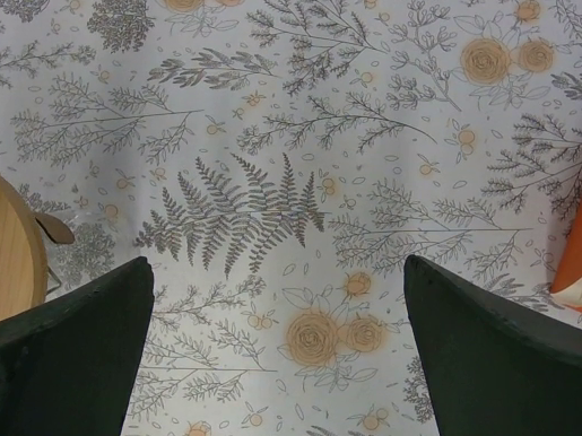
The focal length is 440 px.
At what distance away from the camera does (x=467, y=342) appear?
10.1 cm

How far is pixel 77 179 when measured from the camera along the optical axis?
0.369m

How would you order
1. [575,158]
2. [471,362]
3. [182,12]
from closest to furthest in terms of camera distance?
[471,362]
[575,158]
[182,12]

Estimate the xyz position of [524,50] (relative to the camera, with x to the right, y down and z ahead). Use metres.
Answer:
(0.191, -0.137, 0.361)

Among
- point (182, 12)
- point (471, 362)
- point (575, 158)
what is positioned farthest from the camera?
point (182, 12)

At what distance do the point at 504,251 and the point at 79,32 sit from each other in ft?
1.317

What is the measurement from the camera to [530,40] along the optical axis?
0.361 m

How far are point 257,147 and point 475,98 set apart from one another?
18.2cm

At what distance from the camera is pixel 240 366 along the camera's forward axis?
352 millimetres

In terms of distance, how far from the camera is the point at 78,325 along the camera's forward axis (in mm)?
94

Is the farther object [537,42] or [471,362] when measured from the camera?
[537,42]

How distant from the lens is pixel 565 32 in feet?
1.182

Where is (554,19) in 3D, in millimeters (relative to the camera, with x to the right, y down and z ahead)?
(216, -163, 362)

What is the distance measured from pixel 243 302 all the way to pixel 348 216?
0.109 metres

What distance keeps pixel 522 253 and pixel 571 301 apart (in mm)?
47

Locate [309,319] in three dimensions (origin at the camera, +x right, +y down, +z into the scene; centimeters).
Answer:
(1.4, 8.0, 35.2)

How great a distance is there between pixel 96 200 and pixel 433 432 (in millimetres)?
327

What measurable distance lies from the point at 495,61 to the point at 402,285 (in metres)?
0.198

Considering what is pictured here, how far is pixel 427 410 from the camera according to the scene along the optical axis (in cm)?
34.3

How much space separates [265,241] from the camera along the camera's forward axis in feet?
1.176

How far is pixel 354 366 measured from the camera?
0.348 metres

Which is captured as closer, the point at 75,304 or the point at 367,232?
the point at 75,304
